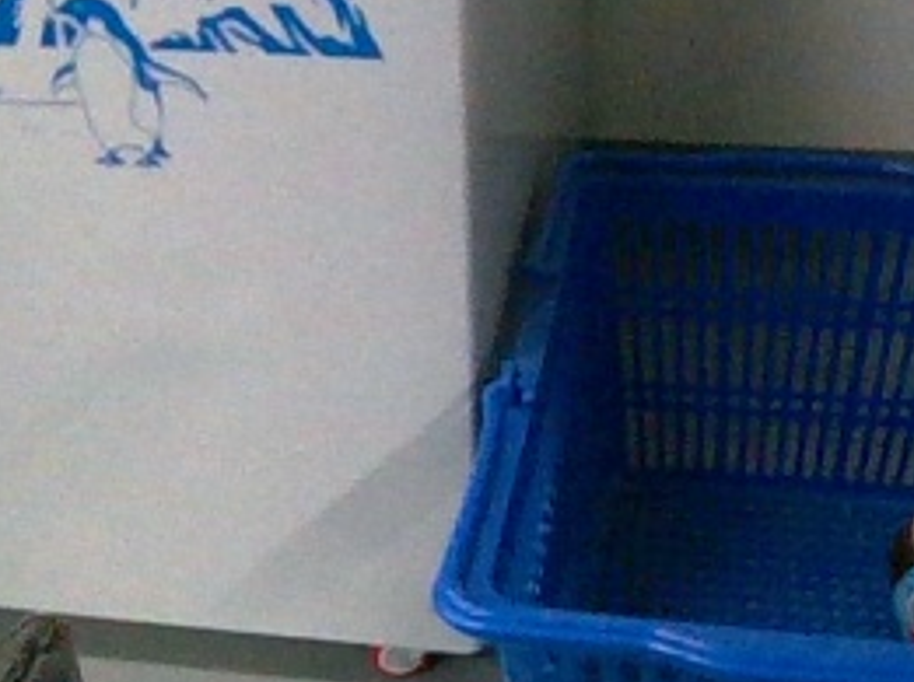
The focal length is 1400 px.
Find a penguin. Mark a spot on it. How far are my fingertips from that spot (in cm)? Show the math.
Where the fingertips would meet: at (632, 672), depth ≈ 10.0 cm
Penguin: at (113, 71), depth ≈ 63.2 cm
Forward = object depth − fingertip depth = 63.2 − 10.0 = 53.2 cm
Right of the fingertips ≈ -19.4 cm
Down from the fingertips ≈ -15.4 cm
Distance = √(forward² + right² + down²) = √(53.2² + (-19.4)² + (-15.4)²) = 58.7 cm
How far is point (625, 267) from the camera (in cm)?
92.4
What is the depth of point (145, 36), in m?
0.622
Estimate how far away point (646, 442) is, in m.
0.988
